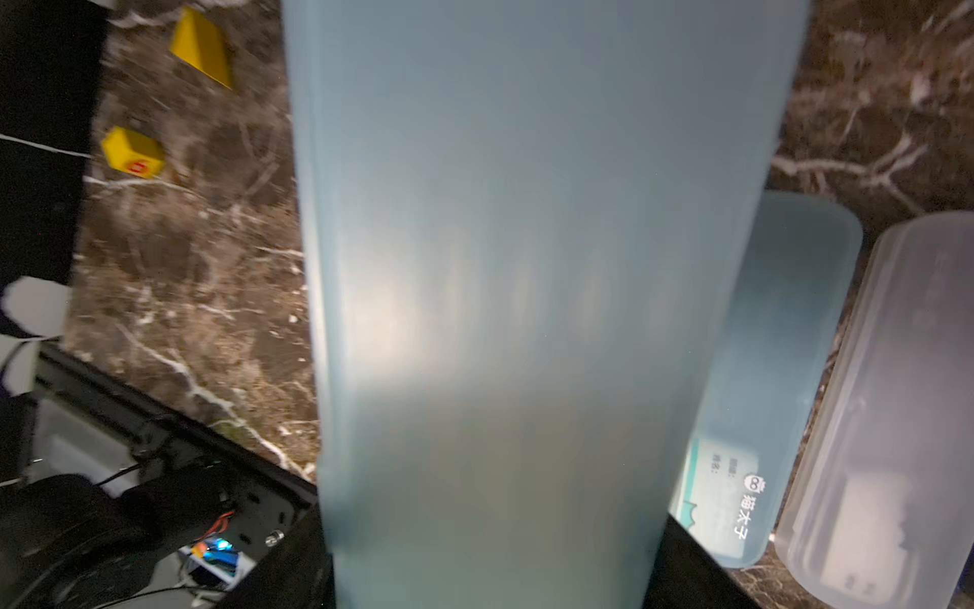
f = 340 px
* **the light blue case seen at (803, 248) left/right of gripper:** right
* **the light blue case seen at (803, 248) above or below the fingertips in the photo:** above
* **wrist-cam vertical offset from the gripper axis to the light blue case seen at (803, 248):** up: 3 centimetres
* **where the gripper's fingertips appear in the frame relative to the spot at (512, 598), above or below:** above
